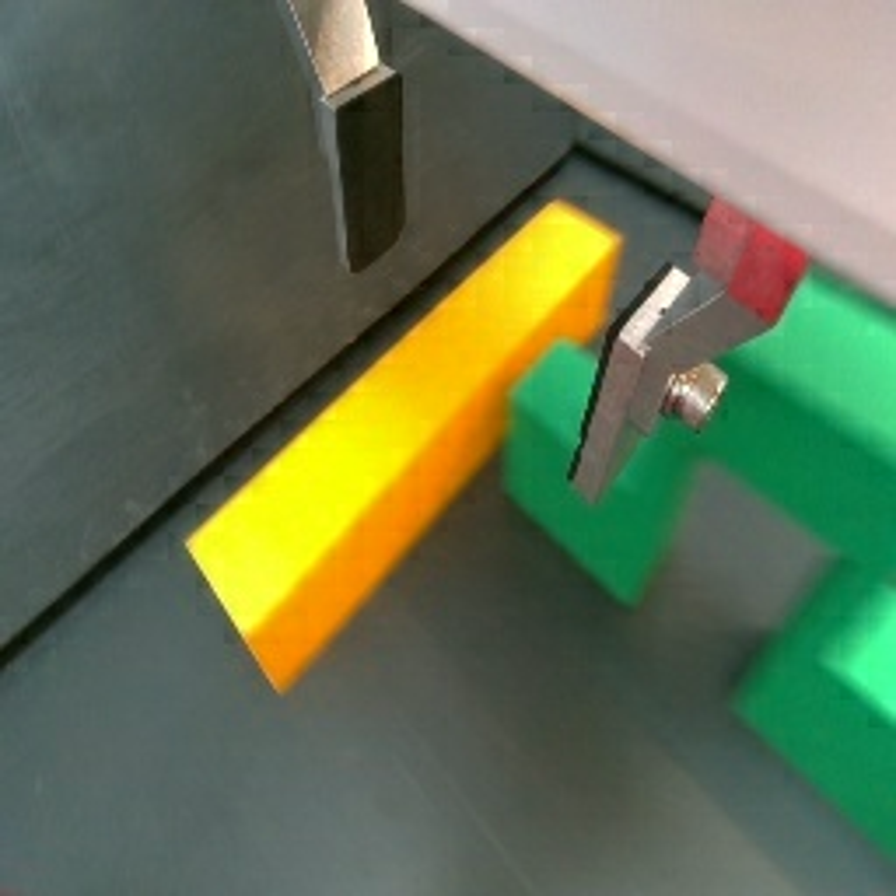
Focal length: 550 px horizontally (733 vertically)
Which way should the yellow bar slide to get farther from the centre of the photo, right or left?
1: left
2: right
1
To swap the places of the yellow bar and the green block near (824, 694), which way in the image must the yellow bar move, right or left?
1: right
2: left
1
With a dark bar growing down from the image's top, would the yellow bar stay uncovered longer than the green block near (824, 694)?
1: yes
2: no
2
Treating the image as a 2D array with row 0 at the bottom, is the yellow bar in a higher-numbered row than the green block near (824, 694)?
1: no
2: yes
2
